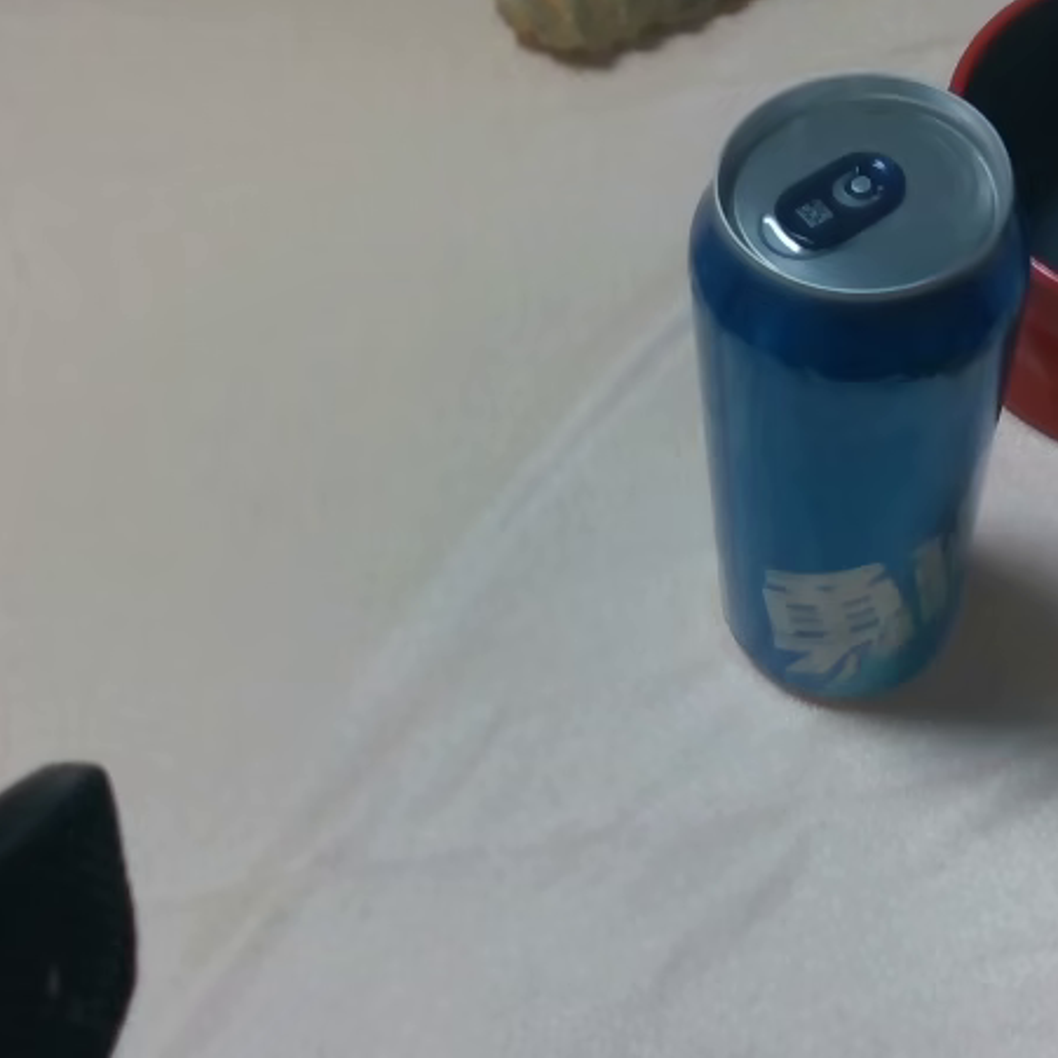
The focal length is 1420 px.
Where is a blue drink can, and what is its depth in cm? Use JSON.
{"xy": [862, 266], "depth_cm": 25.5}
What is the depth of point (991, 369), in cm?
27.5
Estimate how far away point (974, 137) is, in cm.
26.8
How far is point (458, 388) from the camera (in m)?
0.45
